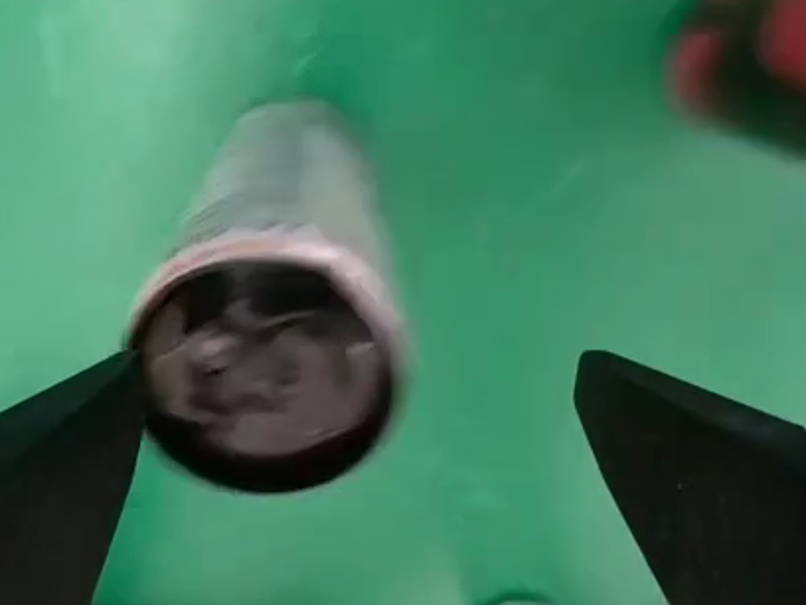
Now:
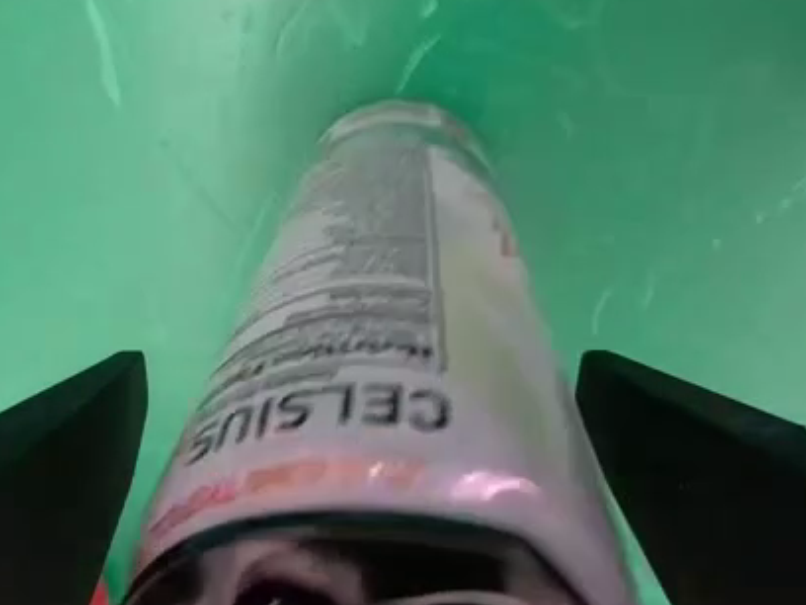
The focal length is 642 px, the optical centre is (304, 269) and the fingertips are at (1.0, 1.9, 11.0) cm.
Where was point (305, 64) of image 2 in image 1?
[216, 71]
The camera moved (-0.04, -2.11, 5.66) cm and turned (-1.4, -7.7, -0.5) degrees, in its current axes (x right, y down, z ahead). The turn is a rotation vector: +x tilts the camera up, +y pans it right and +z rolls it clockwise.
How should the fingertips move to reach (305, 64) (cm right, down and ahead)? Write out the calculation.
Match in image 1: (216, 71)
Lens distortion: small
Corrected for the turn = (216, 71) rotated by (1.4, 7.7, 0.5) degrees = (304, 55)
Shift in y = 55 − 64 = -9 px, too small to triangulate
Depth ≈ 19.6 cm
Right of the camera = (x − centre x) × depth ÷ focal length = (305 − 304) × 19.6 ÷ 642 = 0.0 cm
Down from the camera = (y − centre y) × depth ÷ focal length = (64 − 269) × 19.6 ÷ 642 = -6.3 cm
Offset = (right, down, depth) − fingertips = (0.0, -6.3, 19.6) − (1.0, 1.9, 11.0) = (-1.0, -8.2, 8.6) cm
Would closing now pinch that exact spot? no
